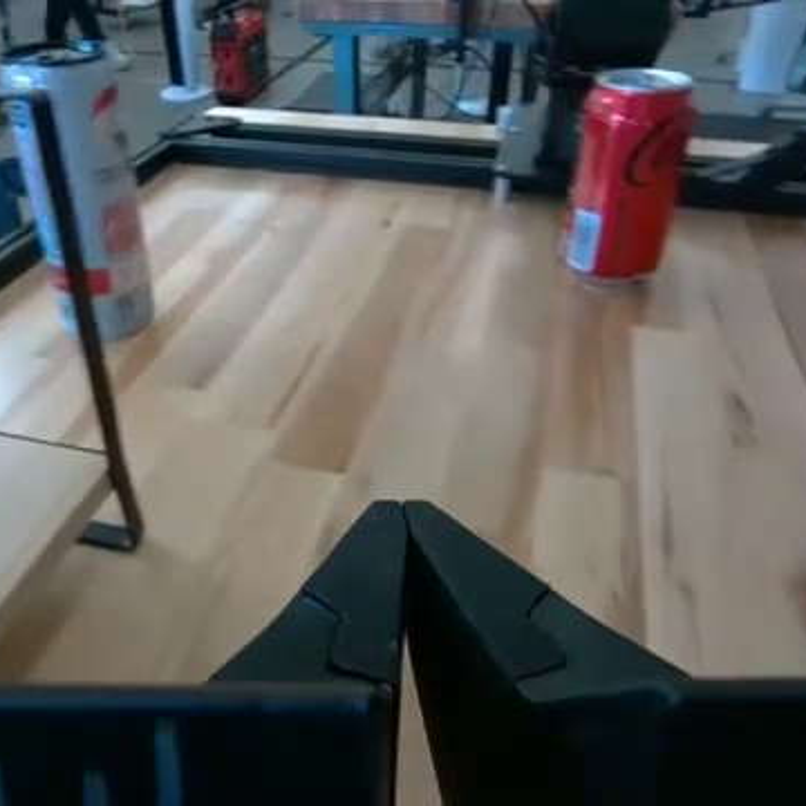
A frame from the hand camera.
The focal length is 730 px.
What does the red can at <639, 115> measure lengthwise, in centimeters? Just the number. 12.4
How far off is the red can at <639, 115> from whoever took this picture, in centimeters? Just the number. 41.2
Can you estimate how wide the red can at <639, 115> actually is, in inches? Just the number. 2.3
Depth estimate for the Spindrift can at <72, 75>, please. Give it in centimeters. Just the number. 35.2
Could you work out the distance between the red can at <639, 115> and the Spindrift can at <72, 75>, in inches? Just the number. 12.1
